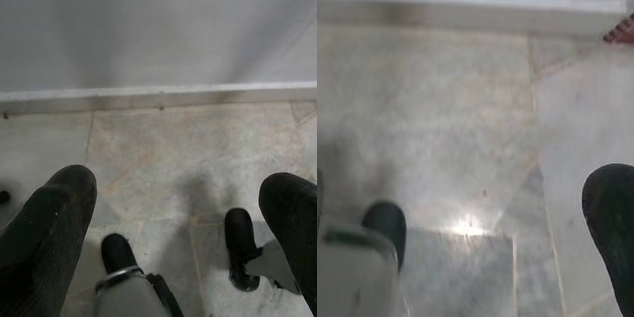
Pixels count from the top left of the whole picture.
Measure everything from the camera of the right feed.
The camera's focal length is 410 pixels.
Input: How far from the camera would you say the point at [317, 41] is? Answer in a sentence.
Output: I'd estimate 63.4 centimetres.
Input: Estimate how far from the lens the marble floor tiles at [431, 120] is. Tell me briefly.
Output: Somewhere near 64.8 centimetres.
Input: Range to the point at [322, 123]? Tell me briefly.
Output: Roughly 62.4 centimetres.
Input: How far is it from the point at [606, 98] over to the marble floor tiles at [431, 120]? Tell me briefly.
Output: Around 28.2 centimetres.
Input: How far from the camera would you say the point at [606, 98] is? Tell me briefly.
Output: Roughly 69.2 centimetres.
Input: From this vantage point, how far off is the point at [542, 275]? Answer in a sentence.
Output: I'd say 64.6 centimetres.
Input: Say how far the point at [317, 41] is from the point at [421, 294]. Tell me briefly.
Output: Best guess: 42.4 centimetres.
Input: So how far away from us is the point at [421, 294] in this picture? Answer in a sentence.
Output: It's 61.6 centimetres away.
